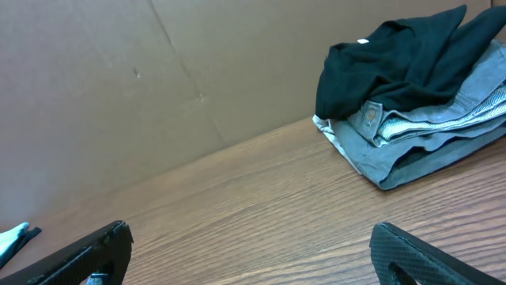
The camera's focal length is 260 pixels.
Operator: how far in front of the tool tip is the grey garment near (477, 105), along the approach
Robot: Approx. 0.226 m.
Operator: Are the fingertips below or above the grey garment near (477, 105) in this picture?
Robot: Below.
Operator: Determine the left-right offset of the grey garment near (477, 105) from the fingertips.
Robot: 0.271 m right.
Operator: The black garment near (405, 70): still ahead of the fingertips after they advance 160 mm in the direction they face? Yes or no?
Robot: Yes.
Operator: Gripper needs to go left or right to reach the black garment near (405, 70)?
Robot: Right.
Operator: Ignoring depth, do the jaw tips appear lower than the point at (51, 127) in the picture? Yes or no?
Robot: Yes.
